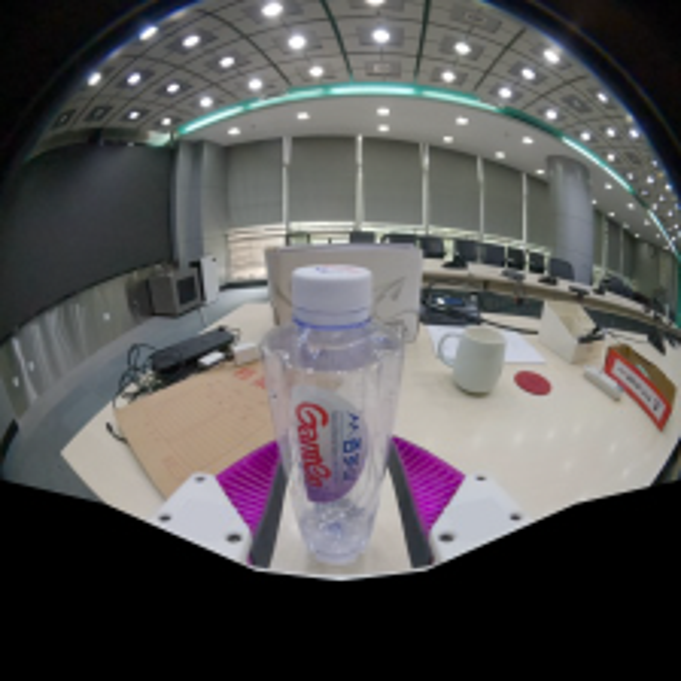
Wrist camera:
> Please report how much more distance separates the camera from the spot at (308, 162) than from the white mug @ (478, 360). In m, please.
3.93 m.
> Need the camera-distance difference: the paper bag @ (284, 281) minus the brown board @ (202, 411). In m, please.
0.11 m.
> Which sits in front relative to the camera, the spot at (360, 117) or the spot at (284, 165)?
The spot at (360, 117).
> I'm wondering how far the paper bag @ (284, 281) is from the spot at (229, 135). In m, please.
4.93 m.
> What's the distance between the brown board @ (202, 411) and the white mug @ (478, 360)? In m, please.
0.44 m.
> Of the spot at (247, 238) and the spot at (229, 135), is the latter farther from the camera? (Y/N)
N.
> Is the spot at (223, 262) less than 2 m away from where the picture was taken? (Y/N)
N.
